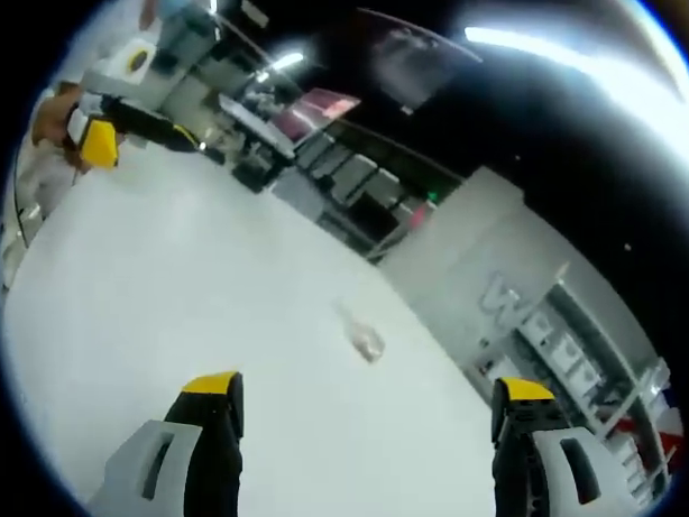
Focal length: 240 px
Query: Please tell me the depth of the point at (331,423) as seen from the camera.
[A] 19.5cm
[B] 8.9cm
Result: [A]
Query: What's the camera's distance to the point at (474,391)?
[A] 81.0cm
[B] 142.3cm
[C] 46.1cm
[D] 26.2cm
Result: [A]
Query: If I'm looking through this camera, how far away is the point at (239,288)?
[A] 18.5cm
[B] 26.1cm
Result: [B]
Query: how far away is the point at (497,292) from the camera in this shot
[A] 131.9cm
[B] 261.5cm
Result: [B]
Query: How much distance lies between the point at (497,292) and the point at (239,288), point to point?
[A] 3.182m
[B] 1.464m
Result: [A]
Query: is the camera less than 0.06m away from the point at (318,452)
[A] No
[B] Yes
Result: [A]
